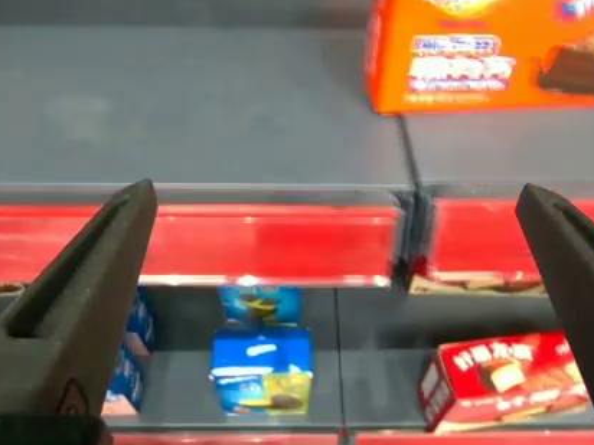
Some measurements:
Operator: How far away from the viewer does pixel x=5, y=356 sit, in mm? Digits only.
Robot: 72
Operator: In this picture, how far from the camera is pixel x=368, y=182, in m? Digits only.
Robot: 0.224
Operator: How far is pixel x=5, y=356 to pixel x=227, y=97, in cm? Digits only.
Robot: 21.1
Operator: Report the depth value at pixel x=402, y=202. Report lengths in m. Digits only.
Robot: 0.224
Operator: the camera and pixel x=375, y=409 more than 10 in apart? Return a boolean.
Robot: true
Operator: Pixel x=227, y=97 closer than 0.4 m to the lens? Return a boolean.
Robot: true
